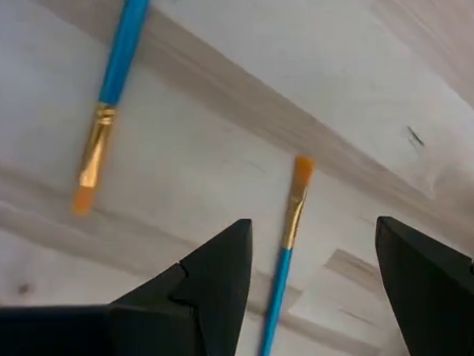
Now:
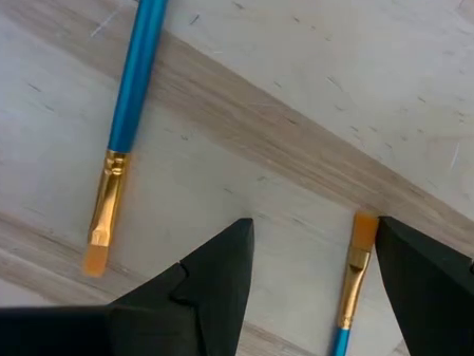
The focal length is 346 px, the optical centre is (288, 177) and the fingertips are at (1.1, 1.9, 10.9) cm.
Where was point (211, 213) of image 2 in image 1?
[184, 158]
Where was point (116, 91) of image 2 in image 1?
[106, 53]
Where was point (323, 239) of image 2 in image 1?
[271, 177]
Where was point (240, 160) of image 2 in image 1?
[208, 114]
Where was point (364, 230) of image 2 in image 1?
[303, 171]
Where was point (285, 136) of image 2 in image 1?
[245, 97]
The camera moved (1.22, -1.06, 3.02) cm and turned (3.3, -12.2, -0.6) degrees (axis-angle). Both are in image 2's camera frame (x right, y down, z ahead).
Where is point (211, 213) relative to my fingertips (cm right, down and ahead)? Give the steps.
Same point in image 1: (184, 158)
Lens distortion: small
Without the rotation = (184, 158) rotated by (-3.3, 12.2, 0.6) degrees = (261, 178)
Parallax in x = 261 - 211 = 50 px
Pixels from centre = 261 - 288 = -27 px
Depth = (focal length * move right - pixels from centre * move ahead) / parallax = (346 * 1.22 - (-27) * 3.02) / 50 = (422.12 - (-81.54)) / 50 = 503.66 / 50 = 10.1 cm
Right of the camera = (x - centre x) * depth / focal length = (211 - 288) * 10.1 / 346 = -2.2 cm
Down from the camera = (y - centre y) * depth / focal length = (213 - 177) * 10.1 / 346 = 1.1 cm
Offset = (right, down, depth) - fingertips = (-2.2, 1.1, 10.1) - (1.1, 1.9, 10.9) = (-3.3, -0.8, -0.8) cm
Would closing now pinch that exact spot? maybe
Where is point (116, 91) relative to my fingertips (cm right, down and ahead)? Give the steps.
Same point in image 1: (106, 53)
Lens distortion: small
Without the rotation = (106, 53) rotated by (-3.3, 12.2, 0.6) degrees = (195, 83)
Parallax in x = 195 - 116 = 79 px
Pixels from centre = 195 - 288 = -93 px
Depth = (focal length * move right - pixels from centre * move ahead) / parallax = (346 * 1.22 - (-93) * 3.02) / 79 = (422.12 - (-280.86)) / 79 = 702.98 / 79 = 8.9 cm
Right of the camera = (x - centre x) * depth / focal length = (116 - 288) * 8.9 / 346 = -4.4 cm
Down from the camera = (y - centre y) * depth / focal length = (91 - 177) * 8.9 / 346 = -2.2 cm
Offset = (right, down, depth) - fingertips = (-4.4, -2.2, 8.9) - (1.1, 1.9, 10.9) = (-5.5, -4.1, -2.0) cm
Would closing now pinch that exact spot? no
